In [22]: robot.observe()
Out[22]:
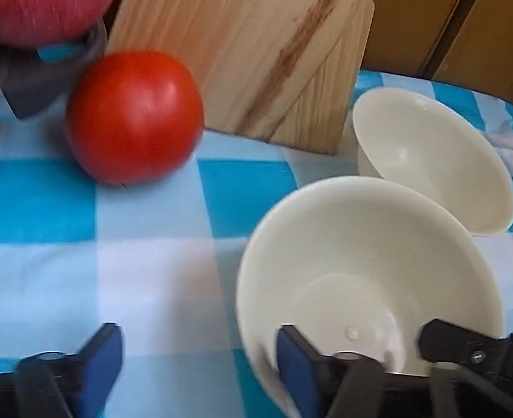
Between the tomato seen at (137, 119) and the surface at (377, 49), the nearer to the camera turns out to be the tomato seen at (137, 119).
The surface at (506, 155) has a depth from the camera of 14 in.
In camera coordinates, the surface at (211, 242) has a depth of 9 in.
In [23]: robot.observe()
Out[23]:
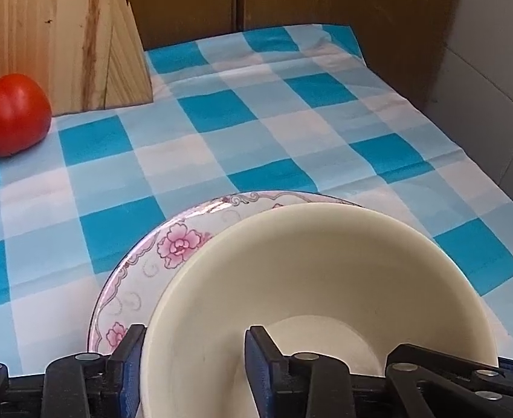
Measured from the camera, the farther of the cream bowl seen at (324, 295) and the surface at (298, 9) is the surface at (298, 9).
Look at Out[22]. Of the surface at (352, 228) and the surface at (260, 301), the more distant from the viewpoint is the surface at (352, 228).
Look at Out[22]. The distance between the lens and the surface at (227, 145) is 10 in.
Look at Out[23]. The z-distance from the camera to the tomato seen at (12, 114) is 12 in.
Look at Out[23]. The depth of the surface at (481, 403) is 3 in.
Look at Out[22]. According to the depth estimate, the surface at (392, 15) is 13 in from the camera.
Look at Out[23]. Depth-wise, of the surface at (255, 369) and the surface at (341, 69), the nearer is the surface at (255, 369).
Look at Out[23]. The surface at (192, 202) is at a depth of 12 in.
